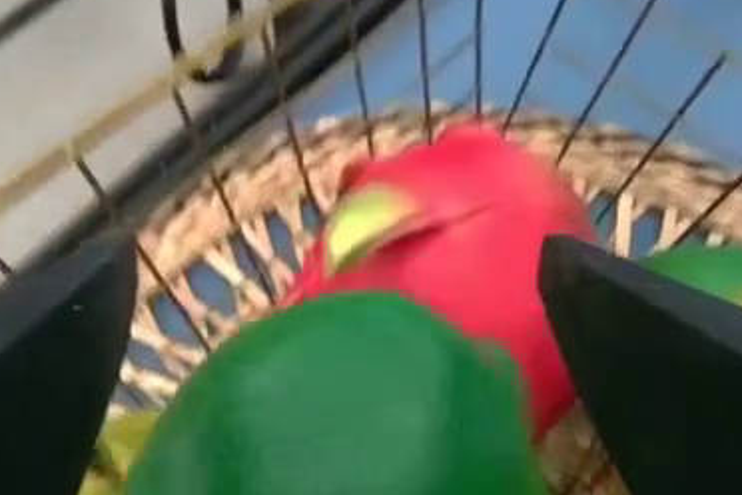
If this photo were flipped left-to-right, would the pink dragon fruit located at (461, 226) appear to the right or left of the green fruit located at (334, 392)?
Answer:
Left
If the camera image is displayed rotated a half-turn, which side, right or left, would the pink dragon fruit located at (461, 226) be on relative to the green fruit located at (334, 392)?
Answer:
Left
